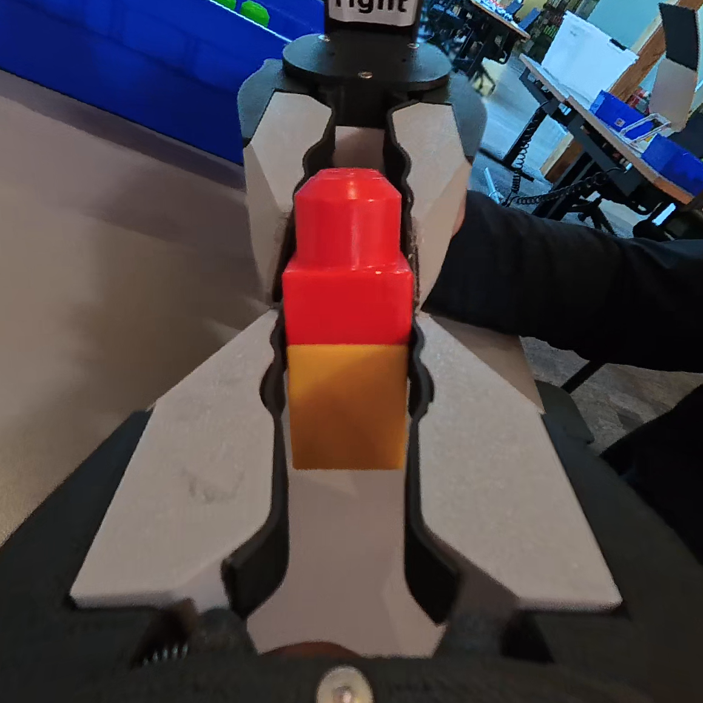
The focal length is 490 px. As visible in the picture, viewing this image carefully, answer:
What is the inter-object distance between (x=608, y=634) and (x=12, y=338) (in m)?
0.232

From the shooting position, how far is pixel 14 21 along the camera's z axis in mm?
318

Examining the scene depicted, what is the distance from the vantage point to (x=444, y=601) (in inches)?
2.84

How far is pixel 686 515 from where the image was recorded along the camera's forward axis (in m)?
0.372

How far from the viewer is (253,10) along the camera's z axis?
44.8 cm

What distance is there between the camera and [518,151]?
3.824m

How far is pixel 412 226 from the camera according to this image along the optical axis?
14.6 centimetres

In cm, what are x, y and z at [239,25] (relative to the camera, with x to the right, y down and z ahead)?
(-7.4, -21.3, 32.2)

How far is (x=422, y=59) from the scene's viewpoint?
0.703 ft

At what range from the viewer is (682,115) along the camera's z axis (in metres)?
2.153

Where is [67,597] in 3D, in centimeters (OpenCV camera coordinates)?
(-3.6, 3.2, 6.2)

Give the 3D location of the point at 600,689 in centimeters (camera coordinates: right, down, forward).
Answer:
(2.6, 3.6, 5.1)

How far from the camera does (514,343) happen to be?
40.9cm
